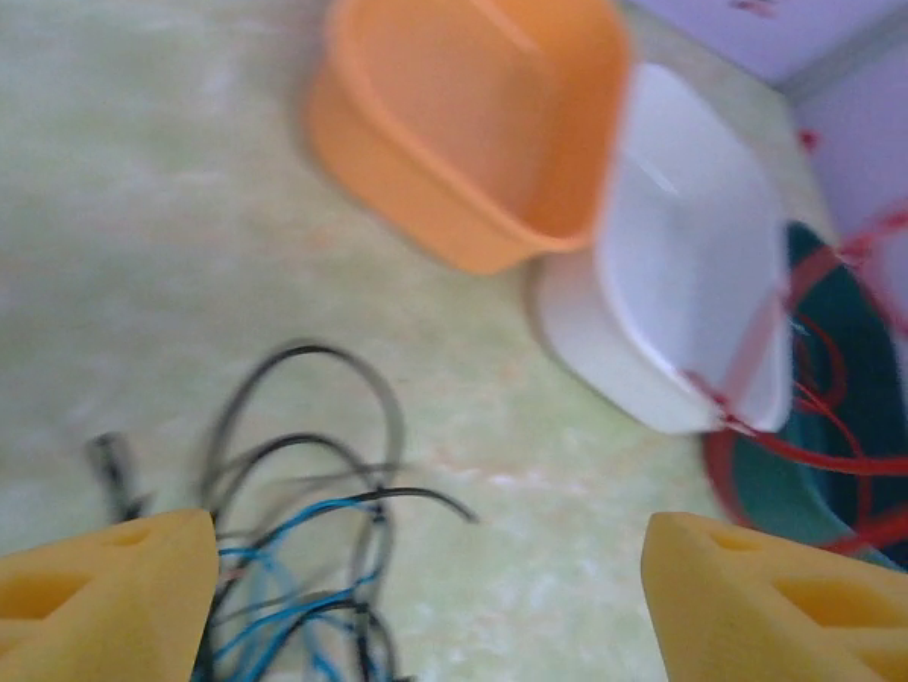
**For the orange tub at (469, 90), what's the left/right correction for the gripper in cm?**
2.3cm to the right, more or less.

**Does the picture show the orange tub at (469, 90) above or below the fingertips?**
The orange tub at (469, 90) appears above the fingertips in the picture.

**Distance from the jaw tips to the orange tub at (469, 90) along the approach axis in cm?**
About 34.1cm, forward only.

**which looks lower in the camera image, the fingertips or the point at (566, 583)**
The point at (566, 583) is lower in the camera image.

